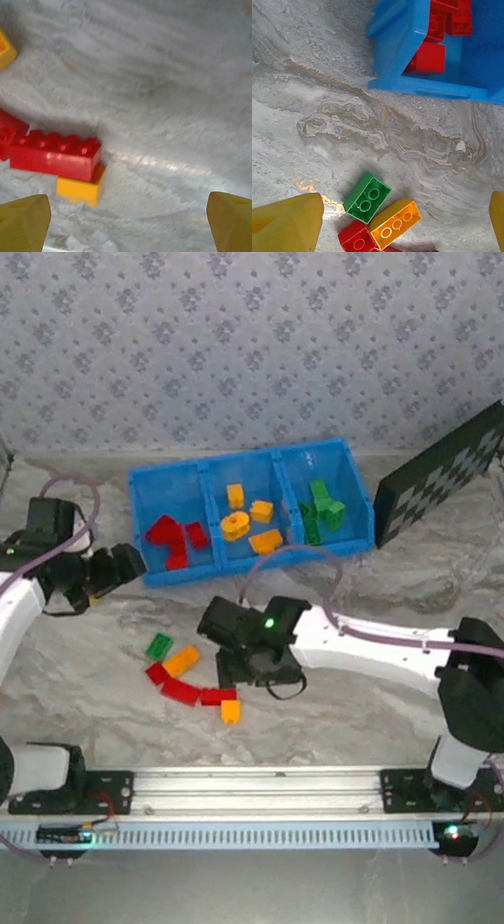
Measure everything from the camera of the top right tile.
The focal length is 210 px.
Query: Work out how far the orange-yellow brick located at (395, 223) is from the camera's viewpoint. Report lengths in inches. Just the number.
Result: 10.1
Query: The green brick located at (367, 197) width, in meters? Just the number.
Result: 0.037
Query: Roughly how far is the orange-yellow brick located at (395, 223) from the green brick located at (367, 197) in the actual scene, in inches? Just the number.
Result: 2.2
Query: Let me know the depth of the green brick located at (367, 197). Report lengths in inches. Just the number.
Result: 9.2
